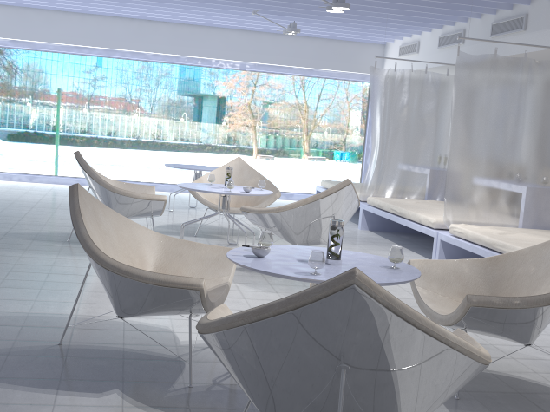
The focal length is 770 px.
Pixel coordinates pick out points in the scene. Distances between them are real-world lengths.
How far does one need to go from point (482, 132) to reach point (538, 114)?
52 cm

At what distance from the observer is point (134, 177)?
42.3 ft

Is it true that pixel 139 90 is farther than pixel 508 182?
Yes

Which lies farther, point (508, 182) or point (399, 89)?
point (399, 89)

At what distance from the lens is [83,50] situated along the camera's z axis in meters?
10.9

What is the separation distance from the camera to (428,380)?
2097mm

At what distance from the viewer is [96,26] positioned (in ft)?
35.4

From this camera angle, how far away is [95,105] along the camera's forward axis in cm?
1263

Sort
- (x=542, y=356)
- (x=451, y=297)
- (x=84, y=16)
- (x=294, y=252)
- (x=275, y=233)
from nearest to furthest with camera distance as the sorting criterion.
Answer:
(x=294, y=252) → (x=451, y=297) → (x=542, y=356) → (x=275, y=233) → (x=84, y=16)

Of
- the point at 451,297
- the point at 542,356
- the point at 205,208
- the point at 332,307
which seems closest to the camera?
the point at 332,307

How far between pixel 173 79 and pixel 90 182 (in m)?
6.90

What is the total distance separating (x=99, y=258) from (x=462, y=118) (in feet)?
14.3

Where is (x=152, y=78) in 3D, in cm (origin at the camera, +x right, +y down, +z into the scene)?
(-205, -213, 1275)

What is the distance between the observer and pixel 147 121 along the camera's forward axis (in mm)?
12818

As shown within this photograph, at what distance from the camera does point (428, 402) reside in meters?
2.17

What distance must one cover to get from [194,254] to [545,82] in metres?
4.21

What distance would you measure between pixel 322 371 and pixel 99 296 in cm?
275

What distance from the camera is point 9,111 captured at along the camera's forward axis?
12.4 metres

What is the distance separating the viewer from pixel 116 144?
12766mm

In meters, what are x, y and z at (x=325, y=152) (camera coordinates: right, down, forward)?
(0.88, -0.94, 13.46)

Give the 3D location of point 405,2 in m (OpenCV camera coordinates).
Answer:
(1.34, -2.10, 7.96)

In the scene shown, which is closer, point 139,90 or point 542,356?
point 542,356

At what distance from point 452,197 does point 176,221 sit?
9.78ft
